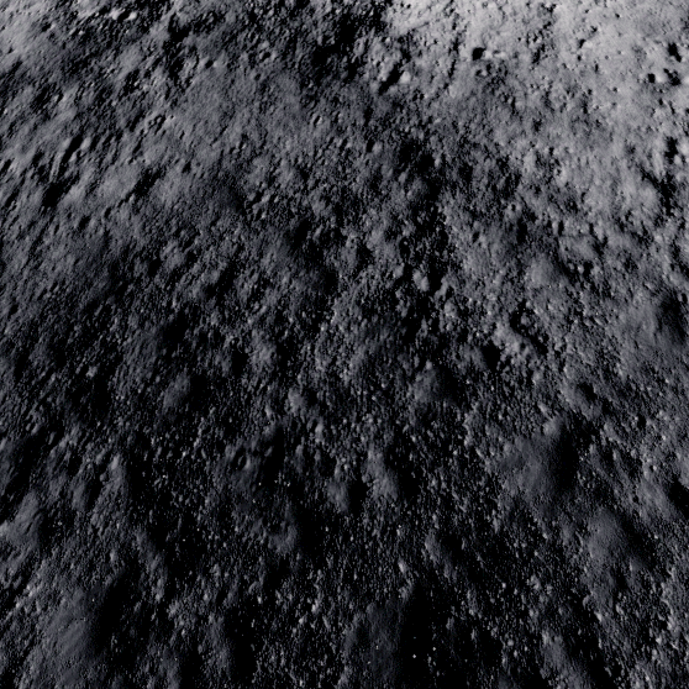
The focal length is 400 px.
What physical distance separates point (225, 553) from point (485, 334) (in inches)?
281

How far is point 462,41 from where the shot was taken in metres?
14.4

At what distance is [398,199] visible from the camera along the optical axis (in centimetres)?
1105

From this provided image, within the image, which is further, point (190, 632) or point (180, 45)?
point (180, 45)

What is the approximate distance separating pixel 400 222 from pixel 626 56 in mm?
11305

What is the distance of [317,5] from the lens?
53.5 ft

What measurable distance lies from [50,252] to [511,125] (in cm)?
1444

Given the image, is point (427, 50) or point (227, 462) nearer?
point (227, 462)

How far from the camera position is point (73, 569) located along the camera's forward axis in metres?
8.37

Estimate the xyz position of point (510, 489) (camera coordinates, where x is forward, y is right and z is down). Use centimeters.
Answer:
(750, 318, 276)

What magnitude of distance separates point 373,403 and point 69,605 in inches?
284

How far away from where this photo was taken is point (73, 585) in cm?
825

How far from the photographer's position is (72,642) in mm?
7836

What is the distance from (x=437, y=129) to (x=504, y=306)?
6610mm

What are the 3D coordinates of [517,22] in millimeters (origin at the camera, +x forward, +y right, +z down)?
(14942, 6804, -12585)

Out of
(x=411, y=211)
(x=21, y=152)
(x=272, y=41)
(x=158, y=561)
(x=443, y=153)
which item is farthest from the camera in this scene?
(x=272, y=41)

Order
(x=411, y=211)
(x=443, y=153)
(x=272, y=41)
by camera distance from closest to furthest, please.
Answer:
(x=411, y=211) → (x=443, y=153) → (x=272, y=41)

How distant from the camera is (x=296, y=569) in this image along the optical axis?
761 centimetres

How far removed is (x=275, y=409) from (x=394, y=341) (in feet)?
10.2

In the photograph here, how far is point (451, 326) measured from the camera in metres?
9.13

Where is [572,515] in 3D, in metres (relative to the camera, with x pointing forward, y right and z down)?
(7.15, 4.17, 3.11)

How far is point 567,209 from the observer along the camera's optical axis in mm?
10220

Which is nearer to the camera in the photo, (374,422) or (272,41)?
(374,422)
